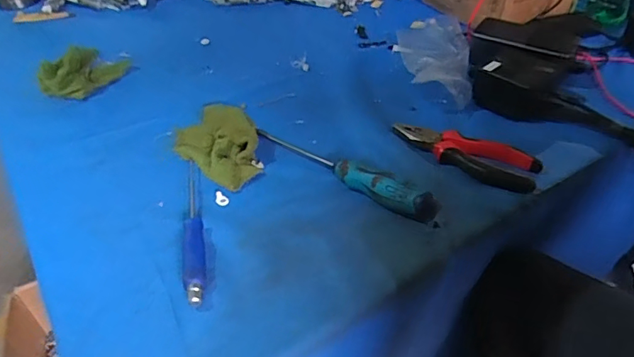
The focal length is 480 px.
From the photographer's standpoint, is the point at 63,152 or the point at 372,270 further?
the point at 63,152

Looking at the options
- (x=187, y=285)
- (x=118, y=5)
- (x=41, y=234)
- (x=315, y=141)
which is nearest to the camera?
(x=187, y=285)

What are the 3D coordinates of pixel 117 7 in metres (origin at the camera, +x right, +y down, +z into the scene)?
(-0.370, -0.317, 0.890)

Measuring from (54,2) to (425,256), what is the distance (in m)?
0.86

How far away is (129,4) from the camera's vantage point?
2.927 feet

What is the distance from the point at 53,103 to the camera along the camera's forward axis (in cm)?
64.2

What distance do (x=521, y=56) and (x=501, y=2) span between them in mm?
143

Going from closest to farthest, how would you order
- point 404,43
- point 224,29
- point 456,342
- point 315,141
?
point 315,141, point 456,342, point 404,43, point 224,29

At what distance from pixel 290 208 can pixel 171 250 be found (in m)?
0.12

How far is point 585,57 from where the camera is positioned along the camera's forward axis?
67.5 cm

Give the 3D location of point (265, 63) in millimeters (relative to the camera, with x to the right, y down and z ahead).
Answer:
(-74, -166, 694)

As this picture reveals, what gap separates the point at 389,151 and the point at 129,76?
1.361 feet

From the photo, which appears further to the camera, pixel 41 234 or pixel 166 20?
pixel 166 20

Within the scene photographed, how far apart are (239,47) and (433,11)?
32.6 cm

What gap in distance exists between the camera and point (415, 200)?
1.439 feet

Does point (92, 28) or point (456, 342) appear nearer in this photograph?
point (456, 342)

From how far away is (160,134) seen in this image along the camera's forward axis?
0.58 meters

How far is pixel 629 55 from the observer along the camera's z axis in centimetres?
65.9

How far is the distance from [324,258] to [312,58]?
1.206ft

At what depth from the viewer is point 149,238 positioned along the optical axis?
45.1cm

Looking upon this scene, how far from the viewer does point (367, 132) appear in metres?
0.55

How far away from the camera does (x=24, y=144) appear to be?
0.57 meters

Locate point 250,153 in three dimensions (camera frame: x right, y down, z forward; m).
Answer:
(-0.072, -0.027, 0.517)
